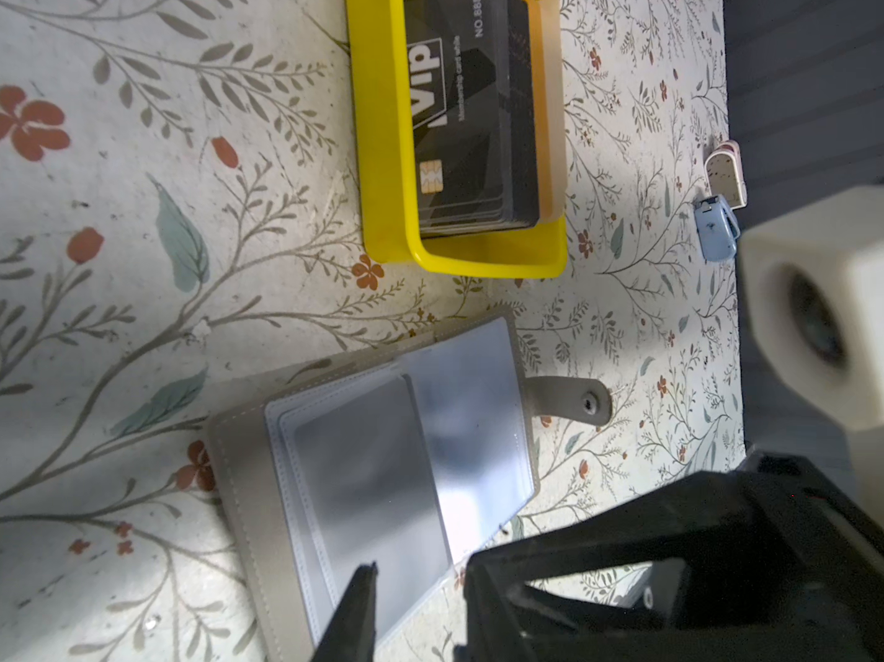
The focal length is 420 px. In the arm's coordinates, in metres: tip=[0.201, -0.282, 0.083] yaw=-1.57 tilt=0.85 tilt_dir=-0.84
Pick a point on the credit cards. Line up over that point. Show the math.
Credit cards: pixel (468, 108)
Going straight down, the gripper lands at: (299, 525)
Error right in the picture ≈ 0.050 m
Error up in the picture ≈ 0.140 m
Picture right, in the arm's axes = (cos(yaw), sin(yaw)) = (cos(-1.57), sin(-1.57)) = (0.001, -1.000)
Picture up, in the arm's axes = (-sin(yaw), cos(yaw)) = (1.000, 0.001)
Move = error right × picture right + error up × picture up = 0.050 × (0.001, -1.000) + 0.140 × (1.000, 0.001) = (0.140, -0.050) m
New position = tip + move = (0.201, -0.282) + (0.140, -0.050) = (0.341, -0.332) m
Length of the move = √(0.140² + (-0.050)²) = 0.149 m
Lined up to begin with (within 0.02 m)? 0.149 ≥ 0.02, so no
